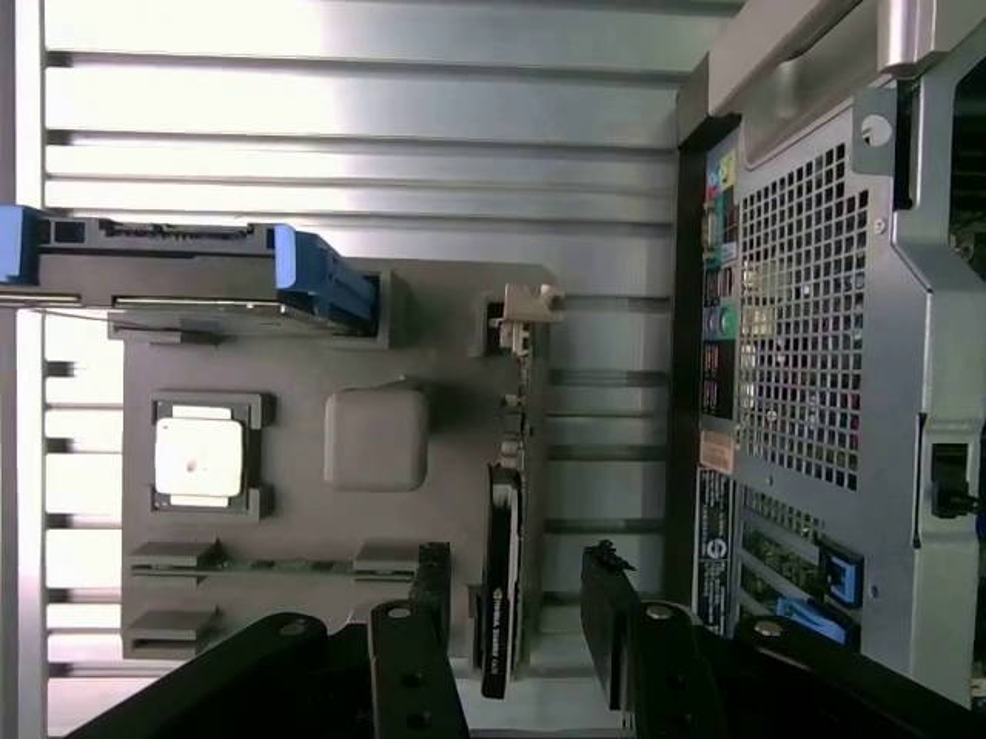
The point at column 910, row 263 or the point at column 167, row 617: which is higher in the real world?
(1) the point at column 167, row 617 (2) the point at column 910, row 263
(2) the point at column 910, row 263

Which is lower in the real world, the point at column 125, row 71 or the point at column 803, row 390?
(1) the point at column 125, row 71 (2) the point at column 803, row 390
(1) the point at column 125, row 71

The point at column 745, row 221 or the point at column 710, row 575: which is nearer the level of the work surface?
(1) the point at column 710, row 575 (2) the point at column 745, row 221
(1) the point at column 710, row 575

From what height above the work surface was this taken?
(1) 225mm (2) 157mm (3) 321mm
(3) 321mm

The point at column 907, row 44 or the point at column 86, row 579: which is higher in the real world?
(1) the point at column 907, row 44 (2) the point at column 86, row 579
(1) the point at column 907, row 44

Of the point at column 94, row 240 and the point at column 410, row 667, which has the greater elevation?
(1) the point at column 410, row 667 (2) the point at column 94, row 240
(1) the point at column 410, row 667

